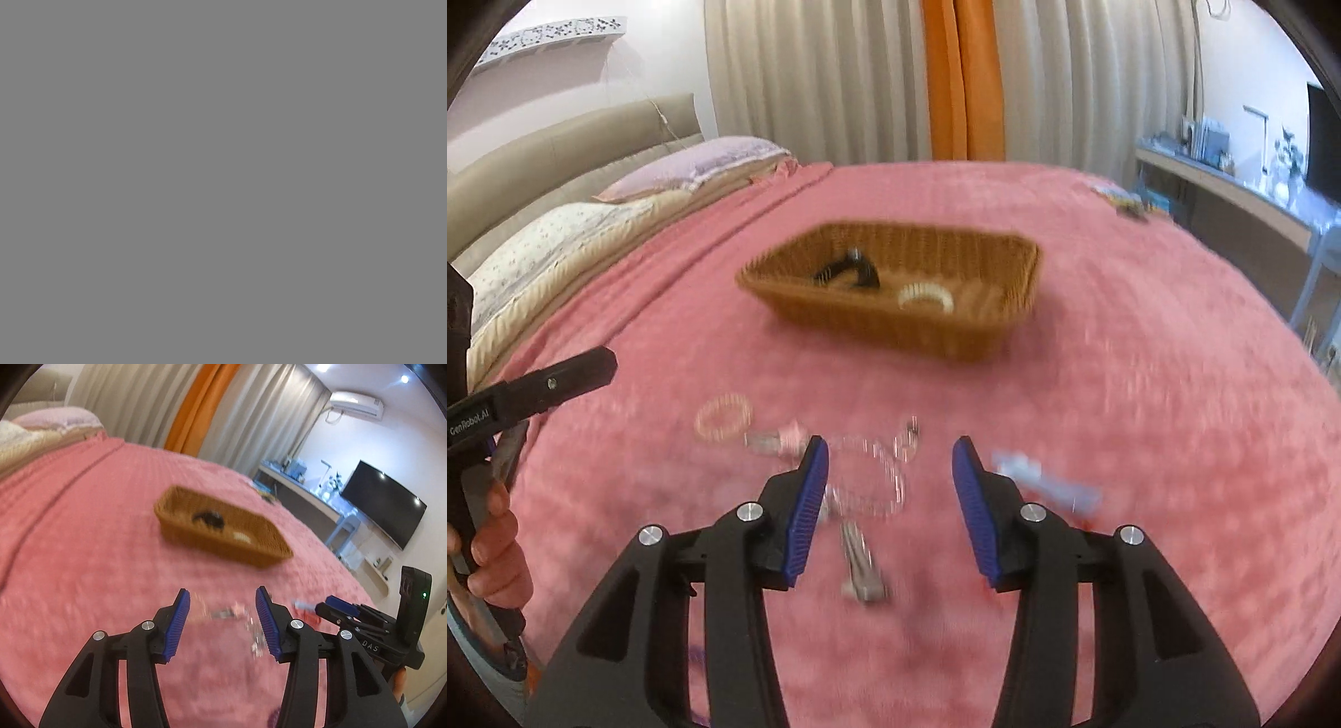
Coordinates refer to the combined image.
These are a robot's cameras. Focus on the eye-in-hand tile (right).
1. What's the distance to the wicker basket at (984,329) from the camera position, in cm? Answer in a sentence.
The wicker basket at (984,329) is at a depth of 22.9 centimetres.
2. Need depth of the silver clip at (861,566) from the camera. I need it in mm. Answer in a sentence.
From the lens, the silver clip at (861,566) is about 164 millimetres away.
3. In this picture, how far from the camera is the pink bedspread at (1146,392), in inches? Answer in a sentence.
From the viewpoint of this photo, the pink bedspread at (1146,392) is 9.3 inches away.
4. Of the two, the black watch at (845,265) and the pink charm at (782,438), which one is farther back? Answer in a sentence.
From the camera's viewpoint, the farther of the black watch at (845,265) and the pink charm at (782,438) is the black watch.
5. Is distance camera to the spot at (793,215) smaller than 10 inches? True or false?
False
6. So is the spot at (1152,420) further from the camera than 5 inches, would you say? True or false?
True
